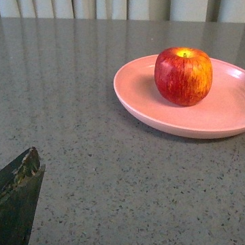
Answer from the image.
What forward advance puts the fingertips level with the apple at (184, 77) in meters? Round it. Number only.
0.20

Please report the distance between the lens and the plate at (233, 111). I need it in meters. Round it. Number only.
0.33

Are you pointing at the apple at (184, 77) closely enough that the miss is under 0.043 m? Reply YES or NO.
NO.

